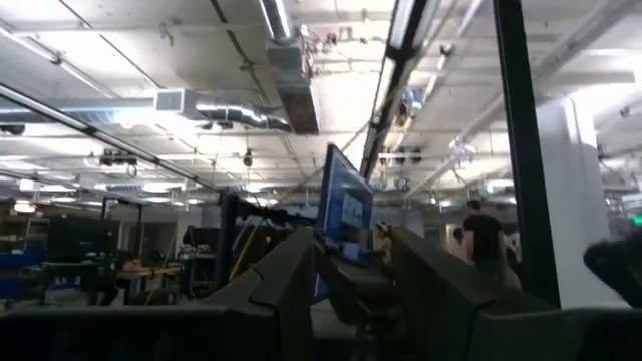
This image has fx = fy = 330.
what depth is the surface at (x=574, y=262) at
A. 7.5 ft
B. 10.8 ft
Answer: B
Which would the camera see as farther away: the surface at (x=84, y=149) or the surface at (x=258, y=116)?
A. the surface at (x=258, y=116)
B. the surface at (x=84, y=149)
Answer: B
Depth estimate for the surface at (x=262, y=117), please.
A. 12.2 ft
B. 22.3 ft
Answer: A
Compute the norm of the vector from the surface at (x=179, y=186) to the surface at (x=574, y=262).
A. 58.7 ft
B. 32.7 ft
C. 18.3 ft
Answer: C
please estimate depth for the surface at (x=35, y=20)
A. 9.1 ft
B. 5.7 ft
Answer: A
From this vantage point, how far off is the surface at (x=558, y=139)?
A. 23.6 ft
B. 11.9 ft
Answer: B
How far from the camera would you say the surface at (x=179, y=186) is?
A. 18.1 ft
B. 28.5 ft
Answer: A
